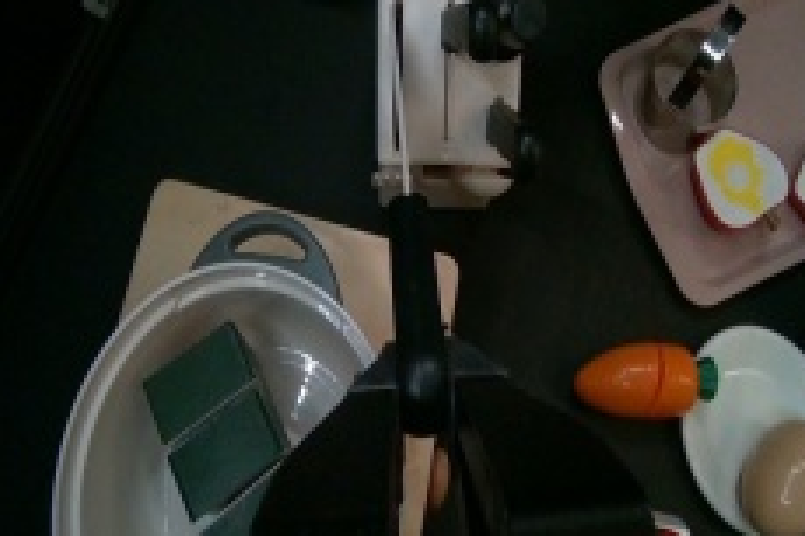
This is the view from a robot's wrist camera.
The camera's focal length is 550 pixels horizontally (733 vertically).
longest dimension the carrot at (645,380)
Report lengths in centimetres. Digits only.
7.8
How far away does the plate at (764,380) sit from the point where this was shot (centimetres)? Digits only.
33.9
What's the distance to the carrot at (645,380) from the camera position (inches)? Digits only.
12.4
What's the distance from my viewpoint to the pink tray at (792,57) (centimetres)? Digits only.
38.0
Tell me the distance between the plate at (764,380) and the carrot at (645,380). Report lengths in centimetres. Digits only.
8.9
